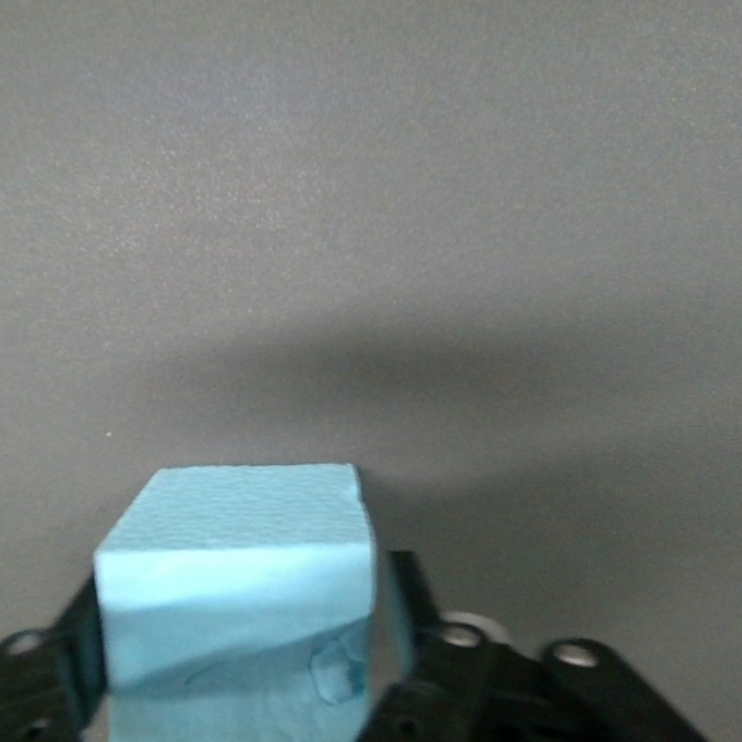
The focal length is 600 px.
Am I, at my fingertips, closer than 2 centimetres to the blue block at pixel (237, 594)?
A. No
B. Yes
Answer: A. No
